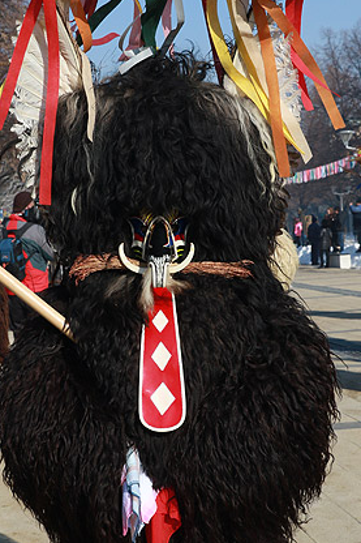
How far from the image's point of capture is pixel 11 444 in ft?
8.33

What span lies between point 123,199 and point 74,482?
78 centimetres

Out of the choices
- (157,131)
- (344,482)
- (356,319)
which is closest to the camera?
(157,131)

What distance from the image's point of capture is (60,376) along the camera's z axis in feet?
8.29

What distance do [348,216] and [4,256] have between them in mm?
29662

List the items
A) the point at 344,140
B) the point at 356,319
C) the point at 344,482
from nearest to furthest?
the point at 344,482 < the point at 356,319 < the point at 344,140

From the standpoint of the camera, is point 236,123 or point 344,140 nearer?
point 236,123

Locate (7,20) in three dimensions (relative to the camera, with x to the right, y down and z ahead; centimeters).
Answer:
(-404, -584, 2092)

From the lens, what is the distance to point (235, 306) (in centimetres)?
252

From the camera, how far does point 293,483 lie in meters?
2.55

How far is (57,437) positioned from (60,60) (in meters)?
1.08

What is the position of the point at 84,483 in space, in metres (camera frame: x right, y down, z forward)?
(-0.26, 0.58, 2.46)

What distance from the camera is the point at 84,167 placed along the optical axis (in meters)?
2.52

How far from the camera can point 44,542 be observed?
4550 millimetres

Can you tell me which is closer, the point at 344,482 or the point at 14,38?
the point at 14,38

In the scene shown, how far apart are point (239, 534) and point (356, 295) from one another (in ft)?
45.4

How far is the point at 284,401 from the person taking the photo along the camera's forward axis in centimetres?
248

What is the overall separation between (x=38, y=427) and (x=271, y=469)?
2.12 ft

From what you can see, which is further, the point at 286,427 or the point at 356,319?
the point at 356,319

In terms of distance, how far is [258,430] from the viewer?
245cm

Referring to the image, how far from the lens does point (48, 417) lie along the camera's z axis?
2.48 m

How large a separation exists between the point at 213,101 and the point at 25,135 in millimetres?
596

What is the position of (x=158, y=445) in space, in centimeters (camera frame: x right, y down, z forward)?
(-6, 47, 246)
